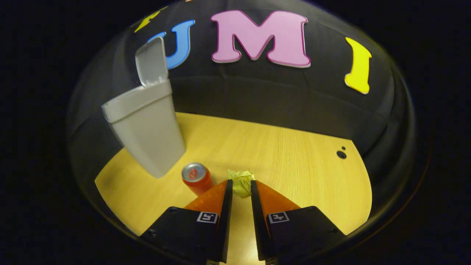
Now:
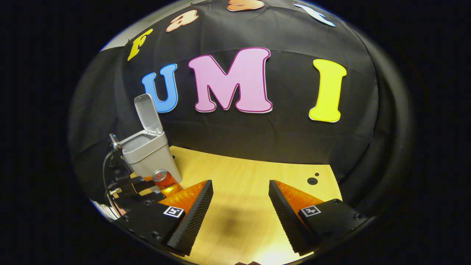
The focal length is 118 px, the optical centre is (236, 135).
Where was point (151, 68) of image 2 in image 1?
[162, 28]
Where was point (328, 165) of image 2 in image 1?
[351, 140]
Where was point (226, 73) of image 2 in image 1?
[258, 25]
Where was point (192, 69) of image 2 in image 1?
[214, 22]
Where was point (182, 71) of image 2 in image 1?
[201, 23]
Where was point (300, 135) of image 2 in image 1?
[332, 101]
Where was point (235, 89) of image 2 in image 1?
[269, 39]
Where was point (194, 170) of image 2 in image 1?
[202, 138]
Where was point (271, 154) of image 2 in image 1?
[298, 120]
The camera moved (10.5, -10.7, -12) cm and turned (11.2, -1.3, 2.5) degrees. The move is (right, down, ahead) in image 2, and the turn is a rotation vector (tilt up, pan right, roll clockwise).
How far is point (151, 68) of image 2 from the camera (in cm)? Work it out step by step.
Same point in image 1: (162, 28)
Lens distortion: too large to triangulate
Depth by eye ≈ 44.7 cm
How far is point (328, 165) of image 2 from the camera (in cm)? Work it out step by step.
Same point in image 1: (351, 140)
Lens distortion: too large to triangulate
Depth by eye ≈ 51.8 cm
